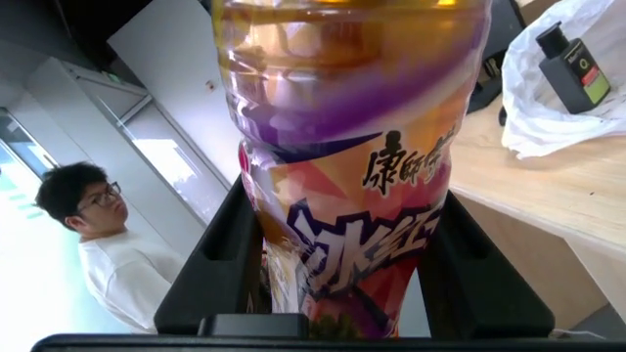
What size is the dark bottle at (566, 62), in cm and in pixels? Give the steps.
Real span ≈ 12.9 cm
Edge pixels: (546, 30), (595, 107)
Span in the image = √((595 − 546)² + (107 − 30)²) = 91 px
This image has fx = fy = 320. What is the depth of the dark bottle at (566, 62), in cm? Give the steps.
Distance = focal length × real span ÷ span in the image = 320 × 12.9 ÷ 91 = 45.4 cm
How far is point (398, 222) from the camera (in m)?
0.078
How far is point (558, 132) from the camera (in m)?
0.439
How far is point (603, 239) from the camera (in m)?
0.277
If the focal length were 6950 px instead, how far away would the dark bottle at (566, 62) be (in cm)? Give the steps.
Distance = focal length × real span ÷ span in the image = 6950 × 12.9 ÷ 91 = 985.2 cm
